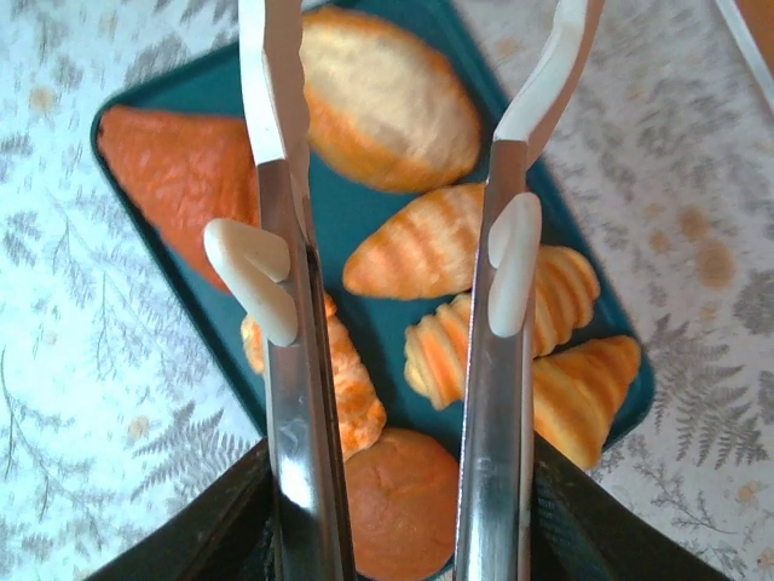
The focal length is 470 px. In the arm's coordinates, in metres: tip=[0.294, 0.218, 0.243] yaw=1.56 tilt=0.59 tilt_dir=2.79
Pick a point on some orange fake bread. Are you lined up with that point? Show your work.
Orange fake bread: pixel (360, 410)
Where the gripper would land: (322, 371)
Offset right in the picture ≈ 0.020 m
Offset up in the picture ≈ -0.021 m
Picture right, in the arm's axes = (cos(yaw), sin(yaw)) = (cos(1.56), sin(1.56)) = (0.011, 1.000)
Picture up, in the arm's axes = (-sin(yaw), cos(yaw)) = (-1.000, 0.011)
Move = offset right × picture right + offset up × picture up = 0.020 × (0.011, 1.000) + (-0.021) × (-1.000, 0.011) = (0.021, 0.020) m
Goal = tip + move = (0.294, 0.218) + (0.021, 0.020) = (0.315, 0.238) m
Length of the move = √(0.021² + 0.020²) = 0.029 m
Lined up (within 0.02 m)? 0.029 ≥ 0.02, so no
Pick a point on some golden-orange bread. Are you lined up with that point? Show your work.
Golden-orange bread: pixel (420, 254)
Where the gripper would land: (322, 371)
Offset right in the picture ≈ 0.058 m
Offset up in the picture ≈ 0.073 m
Picture right, in the arm's axes = (cos(yaw), sin(yaw)) = (cos(1.56), sin(1.56)) = (0.011, 1.000)
Picture up, in the arm's axes = (-sin(yaw), cos(yaw)) = (-1.000, 0.011)
Move = offset right × picture right + offset up × picture up = 0.058 × (0.011, 1.000) + 0.073 × (-1.000, 0.011) = (-0.072, 0.059) m
Goal = tip + move = (0.294, 0.218) + (-0.072, 0.059) = (0.222, 0.277) m
Length of the move = √((-0.072)² + 0.059²) = 0.093 m
Lined up (within 0.02 m)? 0.093 ≥ 0.02, so no
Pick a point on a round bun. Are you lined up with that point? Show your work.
Round bun: pixel (402, 481)
Where the gripper would land: (322, 371)
Offset right in the picture ≈ 0.044 m
Offset up in the picture ≈ -0.064 m
Picture right, in the arm's axes = (cos(yaw), sin(yaw)) = (cos(1.56), sin(1.56)) = (0.011, 1.000)
Picture up, in the arm's axes = (-sin(yaw), cos(yaw)) = (-1.000, 0.011)
Move = offset right × picture right + offset up × picture up = 0.044 × (0.011, 1.000) + (-0.064) × (-1.000, 0.011) = (0.064, 0.043) m
Goal = tip + move = (0.294, 0.218) + (0.064, 0.043) = (0.358, 0.261) m
Length of the move = √(0.064² + 0.043²) = 0.077 m
Lined up (within 0.02 m)? 0.077 ≥ 0.02, so no
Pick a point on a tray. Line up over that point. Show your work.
Tray: pixel (206, 85)
Where the gripper would land: (322, 371)
Offset right in the picture ≈ -0.077 m
Offset up in the picture ≈ 0.192 m
Picture right, in the arm's axes = (cos(yaw), sin(yaw)) = (cos(1.56), sin(1.56)) = (0.011, 1.000)
Picture up, in the arm's axes = (-sin(yaw), cos(yaw)) = (-1.000, 0.011)
Move = offset right × picture right + offset up × picture up = -0.077 × (0.011, 1.000) + 0.192 × (-1.000, 0.011) = (-0.193, -0.075) m
Goal = tip + move = (0.294, 0.218) + (-0.193, -0.075) = (0.101, 0.143) m
Length of the move = √((-0.193)² + (-0.075)²) = 0.207 m
Lined up before moving (within 0.02 m)? 0.207 ≥ 0.02, so no
